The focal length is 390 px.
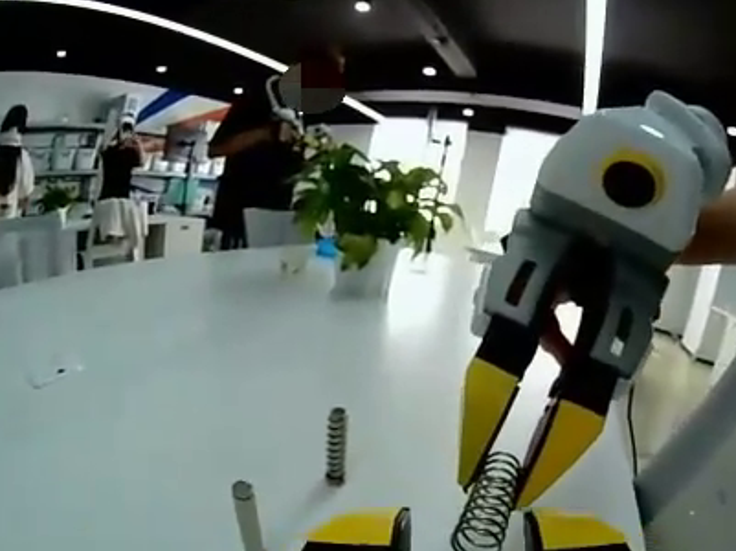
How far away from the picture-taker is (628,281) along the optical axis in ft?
0.499

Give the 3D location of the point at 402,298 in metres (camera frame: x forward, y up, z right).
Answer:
(0.885, -0.052, 0.080)

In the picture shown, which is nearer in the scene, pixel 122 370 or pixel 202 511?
pixel 202 511

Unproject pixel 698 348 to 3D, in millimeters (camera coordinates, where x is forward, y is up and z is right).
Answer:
(2786, -602, 3254)

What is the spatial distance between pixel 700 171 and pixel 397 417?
324mm

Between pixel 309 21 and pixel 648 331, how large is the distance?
4064 millimetres

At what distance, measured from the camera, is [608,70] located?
273.3 centimetres

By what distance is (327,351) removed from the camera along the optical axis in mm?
507

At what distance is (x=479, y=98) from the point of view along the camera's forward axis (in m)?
4.002

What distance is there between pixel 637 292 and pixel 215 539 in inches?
10.59

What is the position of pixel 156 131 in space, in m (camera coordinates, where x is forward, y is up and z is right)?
(4.211, 1.909, -2.761)

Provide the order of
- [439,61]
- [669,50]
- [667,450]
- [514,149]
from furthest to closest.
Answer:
1. [514,149]
2. [439,61]
3. [669,50]
4. [667,450]

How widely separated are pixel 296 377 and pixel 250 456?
0.154m

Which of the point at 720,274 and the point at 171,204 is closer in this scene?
the point at 720,274

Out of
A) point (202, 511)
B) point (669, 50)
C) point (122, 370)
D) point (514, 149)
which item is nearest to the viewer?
point (202, 511)

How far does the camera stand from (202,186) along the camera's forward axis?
402.3cm

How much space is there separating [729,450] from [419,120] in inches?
203.83

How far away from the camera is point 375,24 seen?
10.537 feet

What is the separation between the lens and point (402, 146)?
4942 mm

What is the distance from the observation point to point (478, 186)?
177.53 inches

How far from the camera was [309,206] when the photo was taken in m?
0.839

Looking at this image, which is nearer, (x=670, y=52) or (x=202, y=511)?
(x=202, y=511)

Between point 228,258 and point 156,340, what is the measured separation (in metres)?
0.735
